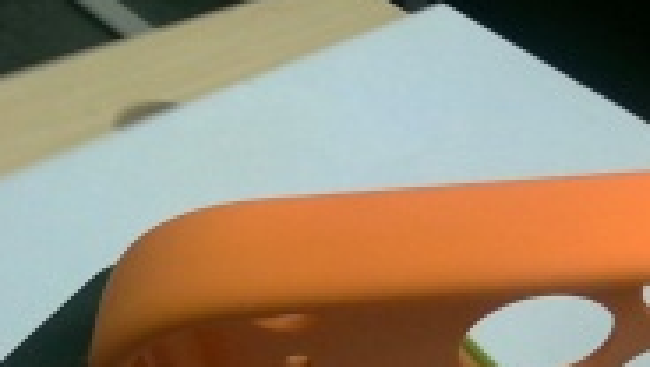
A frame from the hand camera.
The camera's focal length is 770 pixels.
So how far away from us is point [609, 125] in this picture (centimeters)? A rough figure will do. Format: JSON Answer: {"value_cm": 49}
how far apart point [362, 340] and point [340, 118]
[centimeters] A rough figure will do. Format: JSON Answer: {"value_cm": 38}
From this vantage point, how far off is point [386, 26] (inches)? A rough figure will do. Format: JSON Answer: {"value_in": 21}
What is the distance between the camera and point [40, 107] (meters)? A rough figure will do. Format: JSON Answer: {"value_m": 0.45}
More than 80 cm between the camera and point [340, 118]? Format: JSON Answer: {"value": false}
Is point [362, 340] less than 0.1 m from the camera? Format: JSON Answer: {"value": true}
